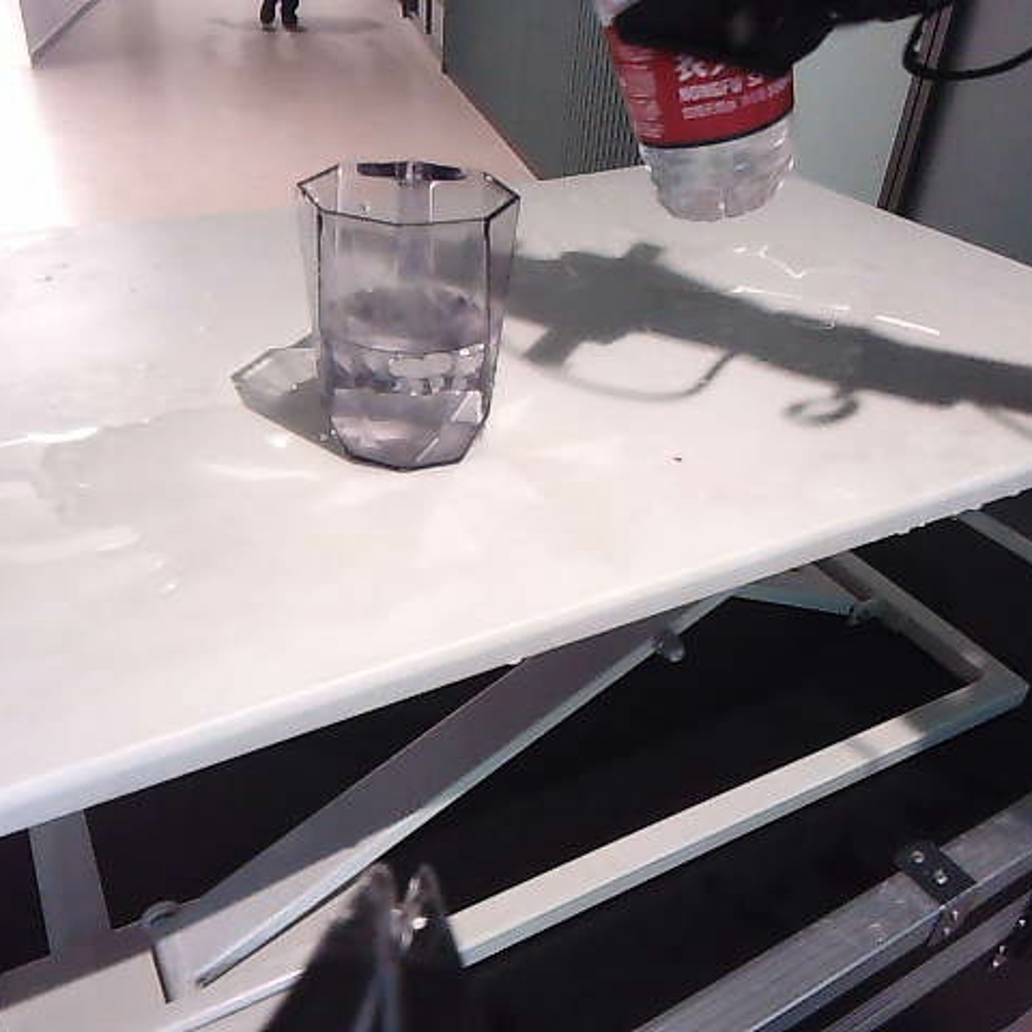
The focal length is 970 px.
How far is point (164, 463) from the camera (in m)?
0.39
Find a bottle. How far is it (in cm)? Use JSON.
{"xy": [712, 119], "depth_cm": 42.4}
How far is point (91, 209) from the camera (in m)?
2.96
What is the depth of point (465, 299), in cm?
35.4
